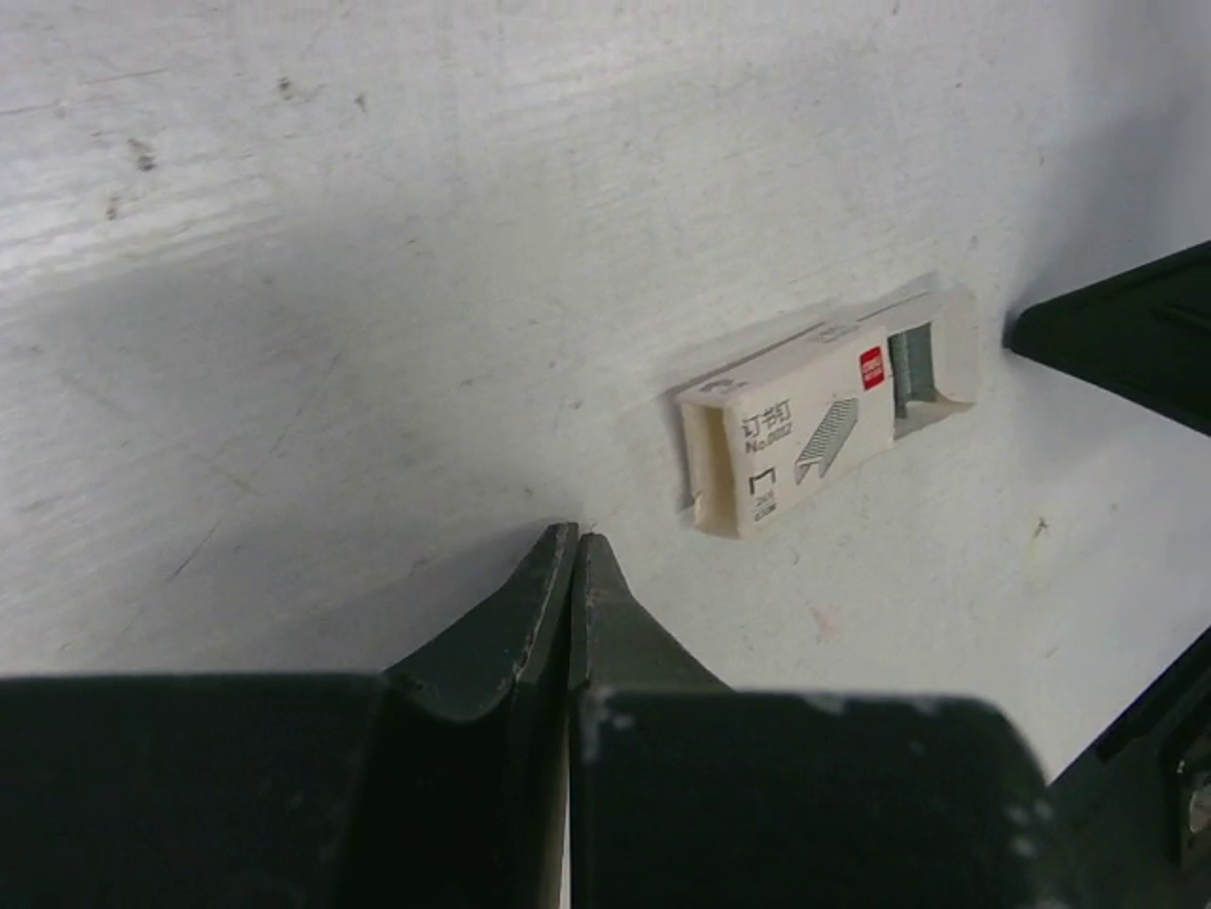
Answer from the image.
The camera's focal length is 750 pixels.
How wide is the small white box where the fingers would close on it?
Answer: approximately 3.2 cm
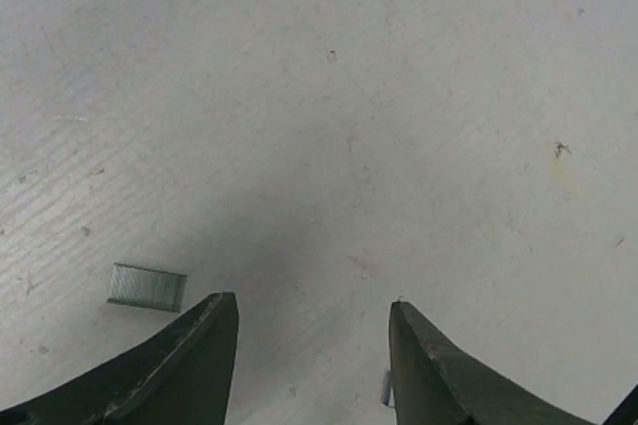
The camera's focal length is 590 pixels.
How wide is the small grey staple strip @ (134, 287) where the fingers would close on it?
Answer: approximately 1.2 cm
